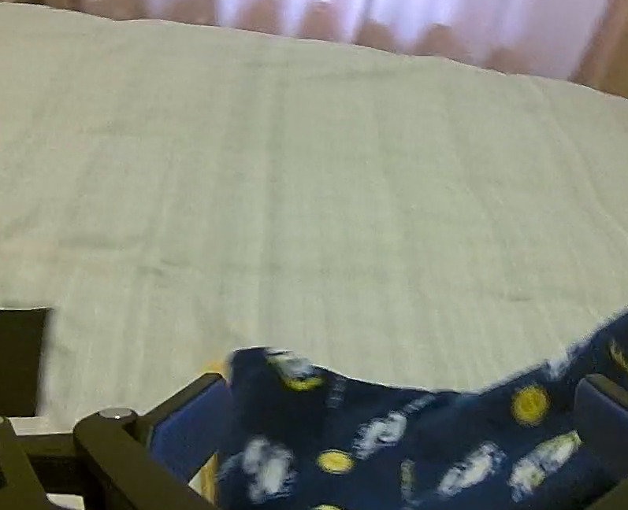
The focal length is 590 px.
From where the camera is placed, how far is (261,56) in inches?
47.33

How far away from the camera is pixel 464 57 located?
191.4 cm

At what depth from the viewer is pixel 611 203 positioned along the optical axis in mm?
1032

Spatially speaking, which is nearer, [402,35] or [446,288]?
[446,288]

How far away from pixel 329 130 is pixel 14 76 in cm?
60.7

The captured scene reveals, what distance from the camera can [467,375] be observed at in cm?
68.4

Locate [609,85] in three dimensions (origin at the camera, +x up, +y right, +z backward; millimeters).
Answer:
(641, 1093, -1953)

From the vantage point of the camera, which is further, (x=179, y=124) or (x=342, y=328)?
(x=179, y=124)

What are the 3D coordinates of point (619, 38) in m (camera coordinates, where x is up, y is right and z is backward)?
(0.784, 1.080, -1.819)

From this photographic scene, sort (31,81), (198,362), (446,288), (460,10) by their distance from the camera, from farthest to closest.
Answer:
(460,10)
(31,81)
(446,288)
(198,362)

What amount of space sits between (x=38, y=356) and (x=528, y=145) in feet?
3.205

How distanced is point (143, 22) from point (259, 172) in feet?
1.988

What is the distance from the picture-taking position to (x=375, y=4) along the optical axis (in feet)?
5.790

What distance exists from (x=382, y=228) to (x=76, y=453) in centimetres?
78.4

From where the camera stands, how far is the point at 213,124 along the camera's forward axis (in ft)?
3.216

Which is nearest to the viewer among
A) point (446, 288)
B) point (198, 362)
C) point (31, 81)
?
point (198, 362)

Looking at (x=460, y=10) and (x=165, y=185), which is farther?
(x=460, y=10)

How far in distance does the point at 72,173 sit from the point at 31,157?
0.083m

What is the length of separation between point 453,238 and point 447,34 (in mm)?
1237

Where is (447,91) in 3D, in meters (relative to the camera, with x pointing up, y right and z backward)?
(0.363, 0.291, -1.251)

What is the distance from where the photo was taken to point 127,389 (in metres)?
0.598

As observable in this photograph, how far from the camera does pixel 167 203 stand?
2.668 feet

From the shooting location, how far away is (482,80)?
133.9cm
